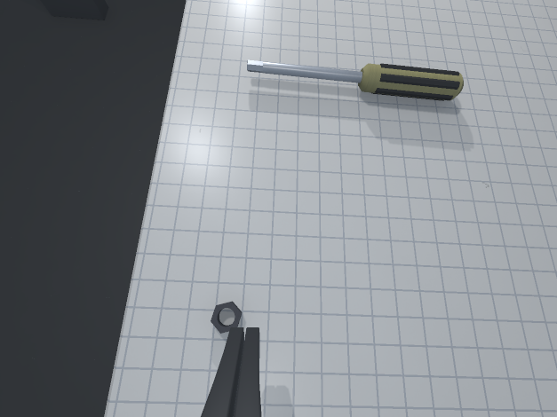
- i need the depth for the spot at (237, 185)
Give it in cm. No need to be exact.
- 15 centimetres
- How far is the spot at (422, 263) from me, looking through this camera, in cm? No need to be exact.
- 15 centimetres
- Quick sanity check: the spot at (465, 14) more than 10 centimetres out from the camera?
- Yep
- How far away does the screwdriver seen at (377, 78) sit from the point where this was shot, in cm? No need to be exact.
- 17 centimetres
- Find the distance between the nut seen at (217, 317) and the camera. Give it in cm. No need to be exact.
- 13 centimetres
- depth of the spot at (245, 98)
Give it in cm. No need to be exact.
- 17 centimetres
- how far away is the screwdriver seen at (377, 78) from the nut seen at (217, 317)
Give it in cm. No need to be exact.
- 16 centimetres
